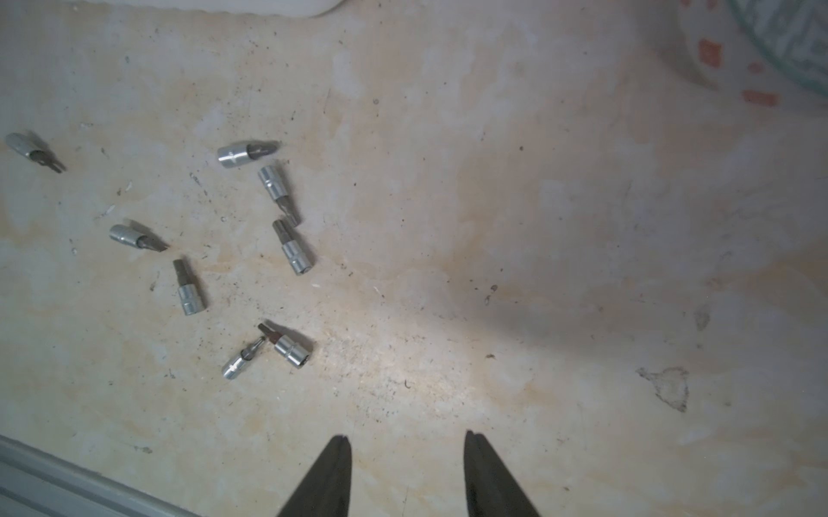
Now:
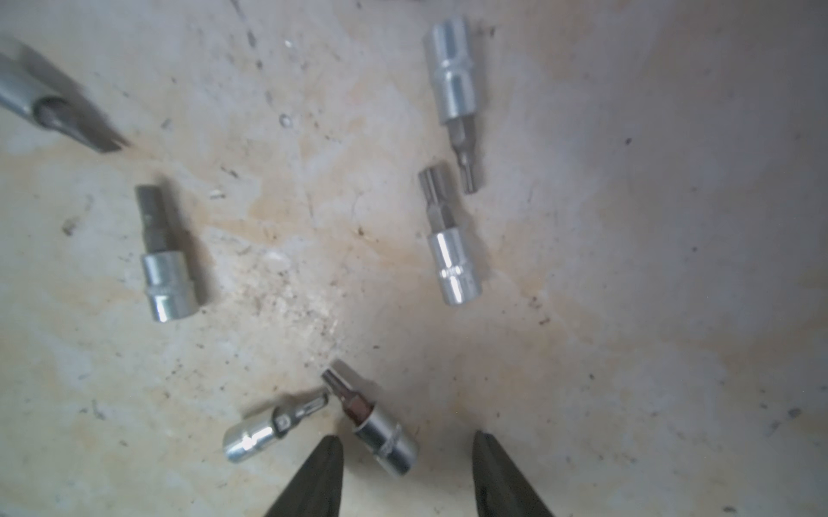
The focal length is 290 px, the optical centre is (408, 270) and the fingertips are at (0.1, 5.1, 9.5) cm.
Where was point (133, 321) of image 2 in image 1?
[180, 323]
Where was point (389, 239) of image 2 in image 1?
[274, 255]
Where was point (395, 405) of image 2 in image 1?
[297, 336]
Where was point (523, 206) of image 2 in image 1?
[323, 224]
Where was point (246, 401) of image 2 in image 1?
[232, 352]
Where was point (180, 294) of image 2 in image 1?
[194, 301]
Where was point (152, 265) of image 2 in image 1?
[181, 291]
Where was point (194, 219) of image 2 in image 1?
[197, 270]
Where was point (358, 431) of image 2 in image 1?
[275, 347]
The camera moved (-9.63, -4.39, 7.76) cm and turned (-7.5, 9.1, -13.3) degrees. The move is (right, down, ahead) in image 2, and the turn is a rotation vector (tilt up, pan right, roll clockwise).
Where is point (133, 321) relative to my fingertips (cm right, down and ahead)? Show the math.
Same point in image 1: (180, 323)
Lens distortion: small
With the camera's turn undone = (180, 323) rotated by (7.5, -9.1, 13.3) degrees = (93, 222)
Shift in y = 222 - 321 = -99 px
Pixels from centre = 222 - 270 = -48 px
Depth = (focal length · move down - pixels from centre · move ahead) / shift = (290 · (-4.39) - (-48) · 7.76) / (-99) = (-1273.1 - (-372.48)) / (-99) = -900.62 / (-99) = 9.1 cm
Right of the camera = (x - centre x) · depth / focal length = (133 - 408) · 9.1 / 290 = -8.6 cm
Down from the camera = (y - centre y) · depth / focal length = (321 - 270) · 9.1 / 290 = 1.6 cm
From the fingertips = (right, down, depth) - fingertips = (-8.6, 1.6, 9.1) - (0.1, 5.1, 9.5) = (-8.7, -3.5, -0.4) cm
Is that point where the fingertips would close? no
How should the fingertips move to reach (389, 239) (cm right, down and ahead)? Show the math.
Same point in image 1: (274, 255)
Lens distortion: small
With the camera's turn undone = (274, 255) rotated by (7.5, -9.1, 13.3) degrees = (222, 173)
Shift in x = 222 - 389 = -167 px
Pixels from centre = 222 - 408 = -186 px
Depth = (focal length · move right - pixels from centre · move ahead) / shift = (290 · (-9.63) - (-186) · 7.76) / (-167) = (-2792.7 - (-1443.36)) / (-167) = -1349.34 / (-167) = 8.1 cm
Right of the camera = (x - centre x) · depth / focal length = (389 - 408) · 8.1 / 290 = -0.5 cm
Down from the camera = (y - centre y) · depth / focal length = (239 - 270) · 8.1 / 290 = -0.9 cm
From the fingertips = (right, down, depth) - fingertips = (-0.5, -0.9, 8.1) - (0.1, 5.1, 9.5) = (-0.6, -6.0, -1.4) cm
Is that point where the fingertips would close? no
